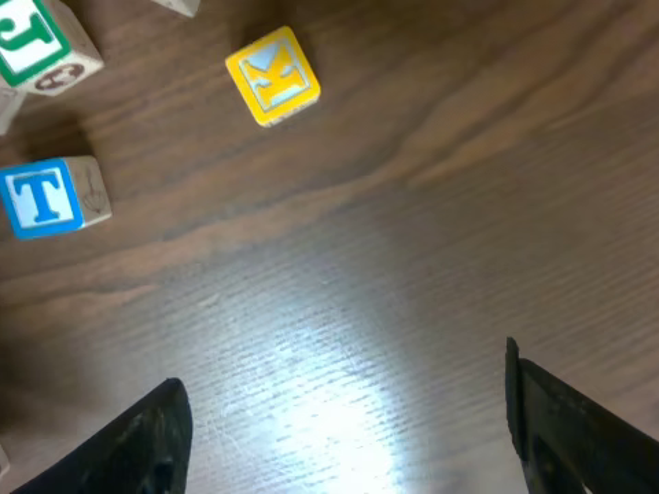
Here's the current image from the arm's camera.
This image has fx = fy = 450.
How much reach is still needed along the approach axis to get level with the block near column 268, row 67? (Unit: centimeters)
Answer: Approx. 12.4 cm.
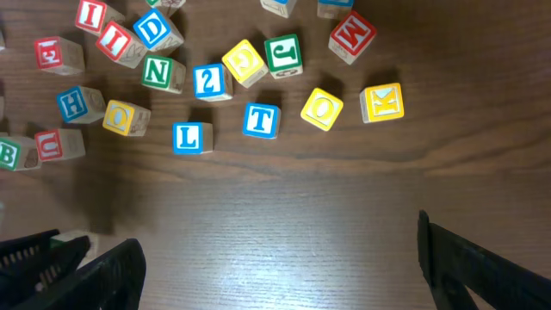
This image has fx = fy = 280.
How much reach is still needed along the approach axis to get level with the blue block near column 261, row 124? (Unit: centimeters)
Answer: Approx. 17.6 cm.
